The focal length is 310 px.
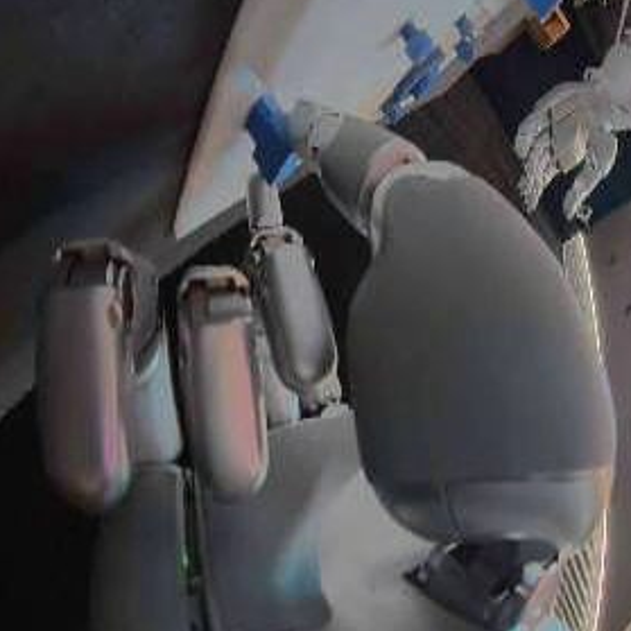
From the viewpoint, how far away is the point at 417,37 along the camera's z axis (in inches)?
4.09

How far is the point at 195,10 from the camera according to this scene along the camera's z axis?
0.06m

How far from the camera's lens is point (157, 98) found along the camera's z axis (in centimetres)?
7.6

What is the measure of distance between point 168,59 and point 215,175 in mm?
74

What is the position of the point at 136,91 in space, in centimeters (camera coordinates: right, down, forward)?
(-5.2, -4.7, 6.8)

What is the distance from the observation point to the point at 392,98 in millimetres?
254

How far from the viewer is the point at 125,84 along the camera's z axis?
2.48 inches

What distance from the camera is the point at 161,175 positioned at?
113mm

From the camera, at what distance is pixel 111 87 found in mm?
60

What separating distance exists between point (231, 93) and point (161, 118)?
25 mm

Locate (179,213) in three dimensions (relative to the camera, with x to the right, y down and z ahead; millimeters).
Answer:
(-70, -39, 145)

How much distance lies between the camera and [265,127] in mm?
111

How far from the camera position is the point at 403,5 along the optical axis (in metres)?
0.09

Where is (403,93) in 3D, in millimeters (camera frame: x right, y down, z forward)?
(81, -164, 243)
